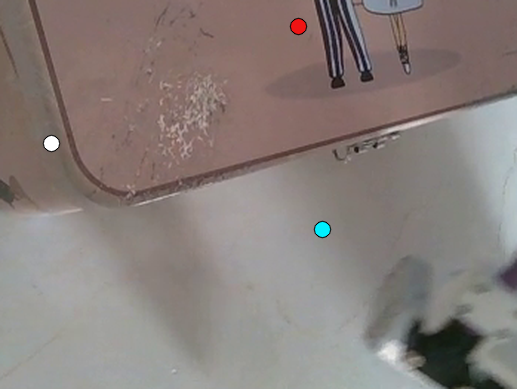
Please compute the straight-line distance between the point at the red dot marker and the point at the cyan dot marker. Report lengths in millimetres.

136 millimeters.

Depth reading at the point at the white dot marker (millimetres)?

135 millimeters.

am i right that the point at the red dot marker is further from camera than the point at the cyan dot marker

No.

